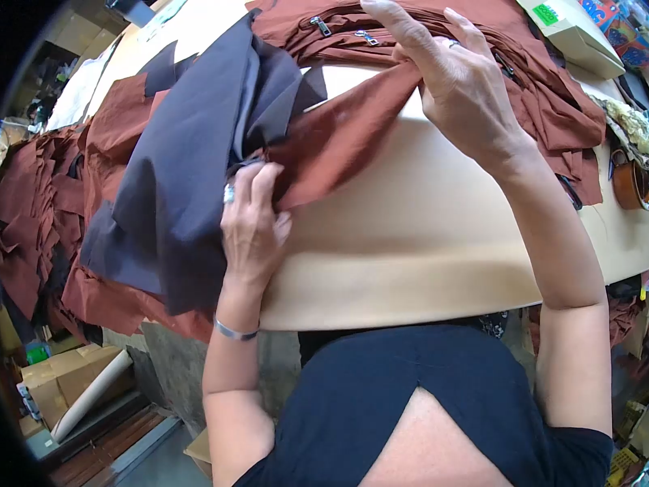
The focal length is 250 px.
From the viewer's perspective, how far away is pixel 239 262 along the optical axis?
232 mm

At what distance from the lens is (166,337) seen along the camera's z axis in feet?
4.745

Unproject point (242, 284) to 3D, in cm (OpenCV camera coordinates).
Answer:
(-8.2, 3.9, 23.6)

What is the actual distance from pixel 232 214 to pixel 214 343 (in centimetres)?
15.6

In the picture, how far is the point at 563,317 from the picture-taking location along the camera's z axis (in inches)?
5.86

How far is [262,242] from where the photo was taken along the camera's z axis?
226mm

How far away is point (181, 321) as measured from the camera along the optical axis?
32.5cm

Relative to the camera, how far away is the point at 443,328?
0.849ft

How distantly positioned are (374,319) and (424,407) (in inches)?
4.96

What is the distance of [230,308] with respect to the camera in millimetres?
242

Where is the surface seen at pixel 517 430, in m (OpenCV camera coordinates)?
(0.146, 0.149, 0.107)

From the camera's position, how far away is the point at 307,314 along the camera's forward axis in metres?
0.300

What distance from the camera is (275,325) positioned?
0.308m

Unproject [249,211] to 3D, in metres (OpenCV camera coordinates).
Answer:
(-0.066, -0.028, 0.210)

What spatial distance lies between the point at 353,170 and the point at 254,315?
0.179m
